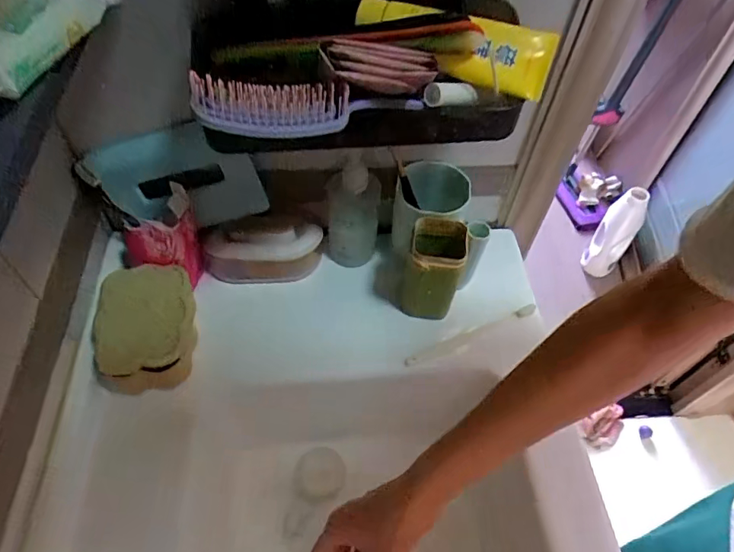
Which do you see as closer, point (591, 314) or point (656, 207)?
point (591, 314)

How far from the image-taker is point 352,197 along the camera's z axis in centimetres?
56.5

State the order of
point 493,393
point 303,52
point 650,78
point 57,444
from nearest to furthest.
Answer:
1. point 303,52
2. point 493,393
3. point 57,444
4. point 650,78

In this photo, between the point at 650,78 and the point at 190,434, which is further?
the point at 650,78

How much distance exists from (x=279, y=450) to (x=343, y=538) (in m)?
0.167

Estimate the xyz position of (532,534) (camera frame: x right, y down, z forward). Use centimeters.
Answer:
(21.3, 33.2, 65.2)

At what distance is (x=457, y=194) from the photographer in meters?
0.611

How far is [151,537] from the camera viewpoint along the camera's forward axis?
496 mm

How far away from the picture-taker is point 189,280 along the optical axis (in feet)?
1.791

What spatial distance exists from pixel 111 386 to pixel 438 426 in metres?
0.366

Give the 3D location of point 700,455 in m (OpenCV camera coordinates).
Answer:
(0.756, 0.406, 1.148)

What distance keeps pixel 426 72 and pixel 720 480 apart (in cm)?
122.9

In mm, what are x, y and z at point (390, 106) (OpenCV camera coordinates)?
(18, -130, 390)

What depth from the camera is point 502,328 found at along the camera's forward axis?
1.867ft

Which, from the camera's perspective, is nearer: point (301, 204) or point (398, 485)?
point (398, 485)

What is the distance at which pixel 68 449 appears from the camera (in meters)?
0.465

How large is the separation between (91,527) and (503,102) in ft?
1.693

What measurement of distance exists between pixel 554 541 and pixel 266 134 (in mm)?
615

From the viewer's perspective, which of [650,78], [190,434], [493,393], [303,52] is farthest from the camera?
[650,78]

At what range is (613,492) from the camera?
3.893 ft

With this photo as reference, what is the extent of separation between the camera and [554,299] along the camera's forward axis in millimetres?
1595

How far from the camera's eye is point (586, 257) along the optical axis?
4.984 ft

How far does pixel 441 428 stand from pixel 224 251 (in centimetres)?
33.4
